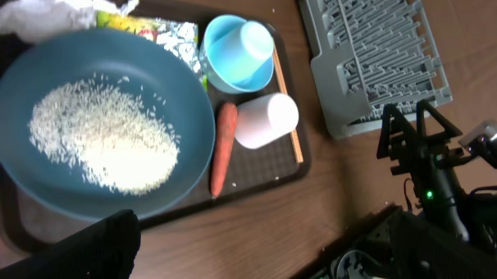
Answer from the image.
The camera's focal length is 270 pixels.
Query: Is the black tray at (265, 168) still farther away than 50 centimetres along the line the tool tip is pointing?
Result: Nope
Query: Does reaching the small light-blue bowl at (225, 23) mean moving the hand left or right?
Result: left
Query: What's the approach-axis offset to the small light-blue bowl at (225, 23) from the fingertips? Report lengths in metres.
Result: 0.351
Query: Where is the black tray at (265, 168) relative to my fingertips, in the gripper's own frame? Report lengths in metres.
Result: right: 0.001, then down: 0.172, then forward: 0.293
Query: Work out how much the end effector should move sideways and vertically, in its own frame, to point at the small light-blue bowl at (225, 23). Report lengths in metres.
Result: left: 0.058, then up: 0.044
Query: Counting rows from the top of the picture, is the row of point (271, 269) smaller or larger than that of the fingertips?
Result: Larger
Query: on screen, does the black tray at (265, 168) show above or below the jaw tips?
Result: Above
